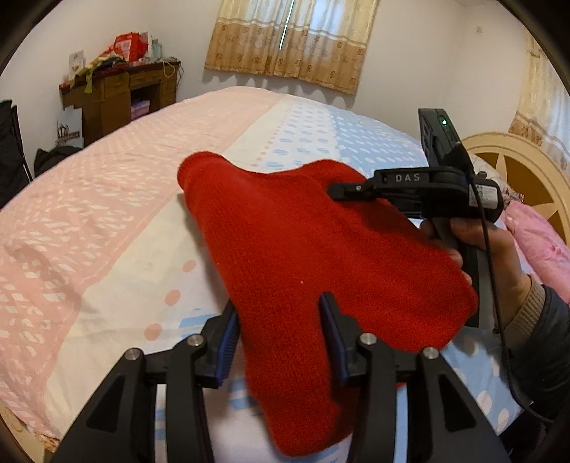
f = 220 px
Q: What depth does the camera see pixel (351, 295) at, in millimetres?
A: 139mm
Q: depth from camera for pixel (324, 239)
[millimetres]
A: 168mm
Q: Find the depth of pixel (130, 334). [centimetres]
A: 10.9cm
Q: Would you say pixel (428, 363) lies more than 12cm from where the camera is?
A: no
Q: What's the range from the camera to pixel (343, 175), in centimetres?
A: 22.4cm
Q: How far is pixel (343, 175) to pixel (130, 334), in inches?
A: 9.6in
